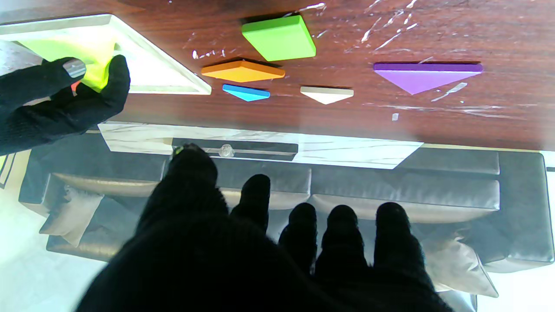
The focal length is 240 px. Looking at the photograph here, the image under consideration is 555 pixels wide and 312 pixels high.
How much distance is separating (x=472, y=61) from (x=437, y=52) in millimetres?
38

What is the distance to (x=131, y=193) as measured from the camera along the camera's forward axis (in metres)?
0.74

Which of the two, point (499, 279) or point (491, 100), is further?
point (499, 279)

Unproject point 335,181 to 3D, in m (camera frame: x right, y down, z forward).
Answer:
(0.149, 0.077, 0.628)

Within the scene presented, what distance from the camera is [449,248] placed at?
0.56m

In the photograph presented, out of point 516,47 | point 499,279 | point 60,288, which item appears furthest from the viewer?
point 60,288

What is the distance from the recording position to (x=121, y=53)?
0.23 metres

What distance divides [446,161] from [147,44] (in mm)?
666

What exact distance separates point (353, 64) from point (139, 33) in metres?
0.20

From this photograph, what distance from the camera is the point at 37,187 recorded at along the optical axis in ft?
2.58

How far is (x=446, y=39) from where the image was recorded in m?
0.18

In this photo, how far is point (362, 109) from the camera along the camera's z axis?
1.227 feet

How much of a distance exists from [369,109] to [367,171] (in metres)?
0.29

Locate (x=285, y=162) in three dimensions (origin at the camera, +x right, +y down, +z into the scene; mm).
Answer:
(18, 27, 660)

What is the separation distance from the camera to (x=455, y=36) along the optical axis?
7.08 inches

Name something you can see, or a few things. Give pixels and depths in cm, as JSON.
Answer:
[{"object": "purple triangle", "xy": [426, 76], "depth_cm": 23.4}]

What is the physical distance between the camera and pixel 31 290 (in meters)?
0.74

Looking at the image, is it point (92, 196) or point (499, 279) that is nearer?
point (499, 279)
